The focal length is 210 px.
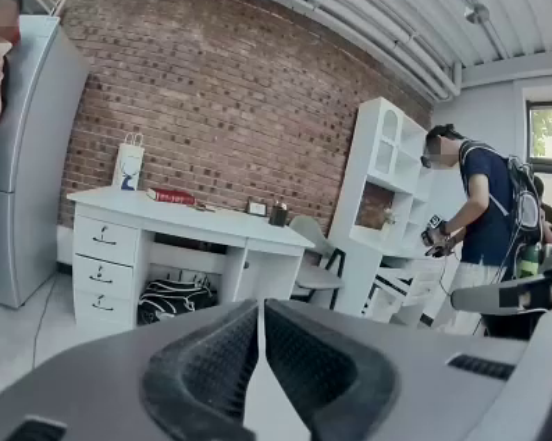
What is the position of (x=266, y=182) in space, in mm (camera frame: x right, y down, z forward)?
(-71, -281, 1547)

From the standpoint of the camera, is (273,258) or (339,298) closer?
(273,258)

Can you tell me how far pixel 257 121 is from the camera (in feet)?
4.632

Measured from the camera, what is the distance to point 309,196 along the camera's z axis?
171.4cm

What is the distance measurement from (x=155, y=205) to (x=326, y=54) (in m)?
1.787

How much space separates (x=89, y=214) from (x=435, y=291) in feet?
6.490

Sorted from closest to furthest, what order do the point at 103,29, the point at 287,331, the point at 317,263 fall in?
the point at 287,331
the point at 103,29
the point at 317,263

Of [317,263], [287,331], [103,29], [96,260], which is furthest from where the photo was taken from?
[317,263]

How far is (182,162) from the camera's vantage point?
1287 mm

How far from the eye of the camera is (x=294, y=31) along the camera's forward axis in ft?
4.345

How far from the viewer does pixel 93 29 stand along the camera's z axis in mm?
784

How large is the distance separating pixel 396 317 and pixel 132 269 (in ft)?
7.828

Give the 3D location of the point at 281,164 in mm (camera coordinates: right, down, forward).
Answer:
(46, -422, 1558)

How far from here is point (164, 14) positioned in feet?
3.115

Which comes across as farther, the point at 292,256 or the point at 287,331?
the point at 292,256

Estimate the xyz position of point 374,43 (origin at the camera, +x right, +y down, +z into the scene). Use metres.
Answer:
(0.956, -1.592, 1.472)

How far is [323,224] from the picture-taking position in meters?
1.832

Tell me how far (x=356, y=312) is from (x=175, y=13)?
248.1 centimetres

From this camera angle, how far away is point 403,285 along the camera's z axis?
44.65 inches

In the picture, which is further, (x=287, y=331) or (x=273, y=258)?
(x=273, y=258)

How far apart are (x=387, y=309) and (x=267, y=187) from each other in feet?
4.105

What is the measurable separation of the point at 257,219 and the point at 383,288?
945mm

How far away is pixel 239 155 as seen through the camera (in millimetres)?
1423
